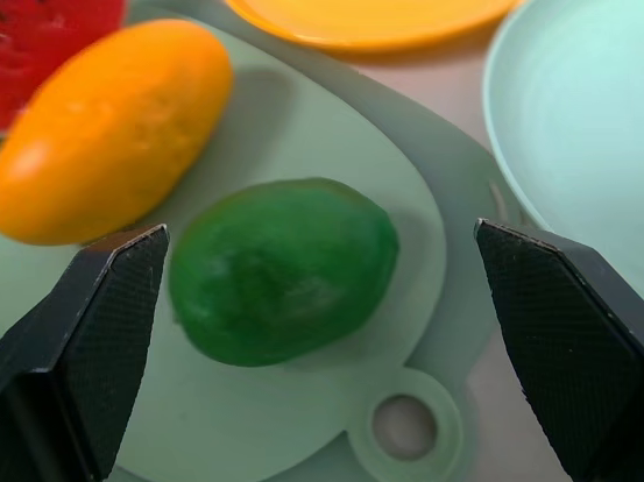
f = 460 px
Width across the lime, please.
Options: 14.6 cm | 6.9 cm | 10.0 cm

6.9 cm

